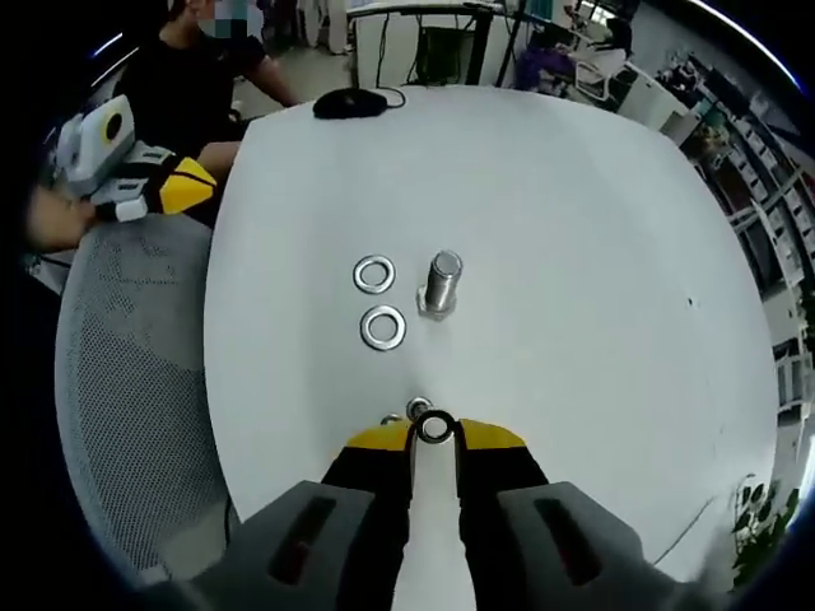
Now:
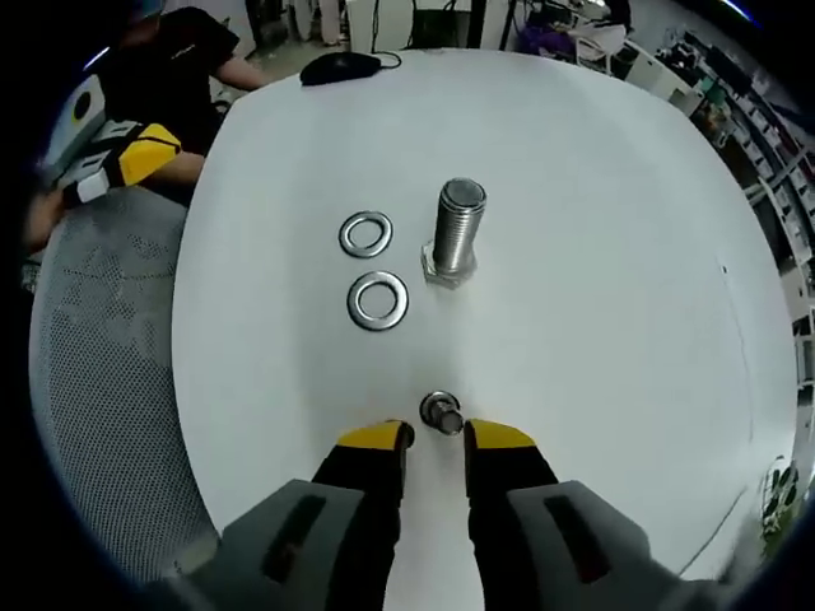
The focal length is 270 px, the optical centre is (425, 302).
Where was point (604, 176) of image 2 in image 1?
[577, 220]
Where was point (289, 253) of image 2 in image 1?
[311, 286]
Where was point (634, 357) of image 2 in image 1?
[587, 376]
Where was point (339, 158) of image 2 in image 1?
[350, 203]
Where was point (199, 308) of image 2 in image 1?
[230, 325]
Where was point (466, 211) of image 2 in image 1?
[449, 277]
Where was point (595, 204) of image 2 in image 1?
[564, 248]
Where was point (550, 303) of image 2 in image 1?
[515, 333]
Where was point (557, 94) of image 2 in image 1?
[545, 136]
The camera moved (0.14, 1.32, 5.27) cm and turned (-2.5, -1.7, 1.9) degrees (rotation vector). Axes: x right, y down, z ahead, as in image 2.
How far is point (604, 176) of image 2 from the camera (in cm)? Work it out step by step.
In image 1: (577, 220)
Lens distortion: too large to triangulate
Depth ~ 20.2 cm
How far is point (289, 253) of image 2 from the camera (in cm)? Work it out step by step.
In image 1: (311, 286)
Lens distortion: too large to triangulate
Depth ~ 16.6 cm
